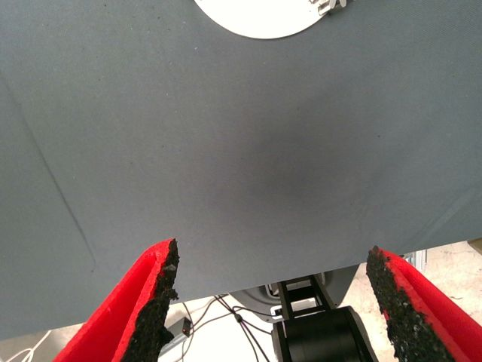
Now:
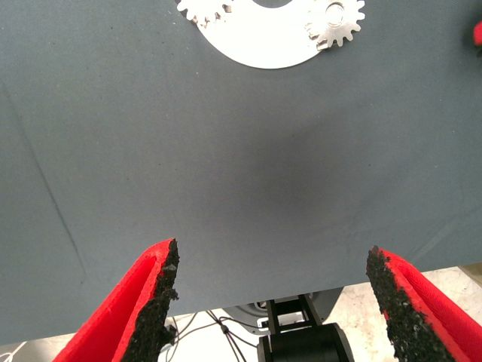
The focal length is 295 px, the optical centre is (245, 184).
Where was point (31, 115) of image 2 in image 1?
[30, 102]
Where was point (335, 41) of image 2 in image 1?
[338, 2]
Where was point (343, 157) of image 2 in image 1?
[350, 130]
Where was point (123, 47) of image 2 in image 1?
[118, 25]
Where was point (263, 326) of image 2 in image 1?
[276, 314]
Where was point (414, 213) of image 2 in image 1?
[427, 185]
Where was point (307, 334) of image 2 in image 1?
[321, 318]
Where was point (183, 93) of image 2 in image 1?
[182, 70]
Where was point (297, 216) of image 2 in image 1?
[306, 193]
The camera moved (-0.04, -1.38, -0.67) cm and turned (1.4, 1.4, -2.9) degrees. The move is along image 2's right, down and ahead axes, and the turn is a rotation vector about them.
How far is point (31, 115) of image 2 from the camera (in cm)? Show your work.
In image 1: (30, 102)
Lens distortion: small
Corrected for the turn = (30, 102) rotated by (-1.4, -1.4, 2.9) degrees = (25, 97)
Disparity in y = 97 - 115 = -18 px
Pixels from centre = 97 - 184 = -87 px
Depth = (focal length * move down - pixels from centre * move ahead) / disparity = (295 * (-1.38) - (-87) * (-0.67)) / (-18) = (-407.1 - 58.29) / (-18) = -465.39 / (-18) = 25.9 cm
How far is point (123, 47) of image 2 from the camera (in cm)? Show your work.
In image 1: (118, 25)
Lens distortion: small
Corrected for the turn = (118, 25) rotated by (-1.4, -1.4, 2.9) degrees = (119, 26)
Disparity in y = 26 - 47 = -21 px
Pixels from centre = 26 - 184 = -158 px
Depth = (focal length * move down - pixels from centre * move ahead) / disparity = (295 * (-1.38) - (-158) * (-0.67)) / (-21) = (-407.1 - 105.86) / (-21) = -512.96 / (-21) = 24.4 cm
